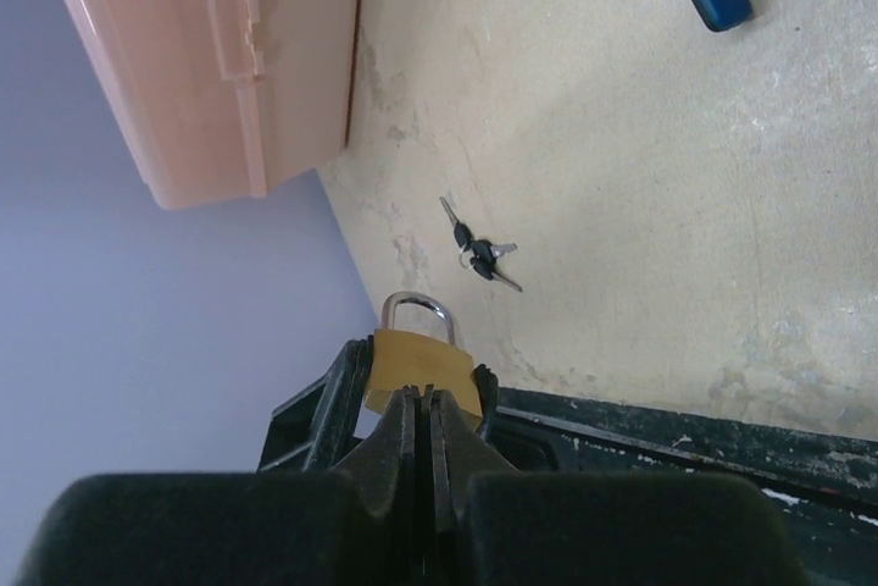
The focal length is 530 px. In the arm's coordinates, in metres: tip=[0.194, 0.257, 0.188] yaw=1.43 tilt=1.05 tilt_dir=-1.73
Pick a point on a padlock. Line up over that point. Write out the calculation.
Padlock: at (417, 360)
Where the gripper would land: (809, 210)
Offset right in the picture ~ -0.020 m
Offset up in the picture ~ -0.012 m
Picture right, in the arm's axes = (cos(yaw), sin(yaw)) = (cos(1.43), sin(1.43)) = (0.140, 0.990)
Picture up, in the arm's axes = (-sin(yaw), cos(yaw)) = (-0.990, 0.140)
Move = offset right * picture right + offset up * picture up = -0.020 * (0.140, 0.990) + (-0.012) * (-0.990, 0.140) = (0.009, -0.021) m
New position = tip + move = (0.194, 0.257) + (0.009, -0.021) = (0.203, 0.236) m
Length of the move = sqrt(0.009**2 + (-0.021)**2) = 0.023 m
Lined up before the move (within 0.02 m)? 0.023 >= 0.02, so no
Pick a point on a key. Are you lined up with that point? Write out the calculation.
Key: at (463, 237)
Where the gripper would land: (809, 210)
Offset right in the picture ~ -0.219 m
Offset up in the picture ~ -0.159 m
Picture right, in the arm's axes = (cos(yaw), sin(yaw)) = (cos(1.43), sin(1.43)) = (0.140, 0.990)
Picture up, in the arm's axes = (-sin(yaw), cos(yaw)) = (-0.990, 0.140)
Move = offset right * picture right + offset up * picture up = -0.219 * (0.140, 0.990) + (-0.159) * (-0.990, 0.140) = (0.127, -0.239) m
New position = tip + move = (0.194, 0.257) + (0.127, -0.239) = (0.321, 0.018) m
Length of the move = sqrt(0.127**2 + (-0.239)**2) = 0.271 m
Lined up (within 0.02 m)? 0.271 >= 0.02, so no
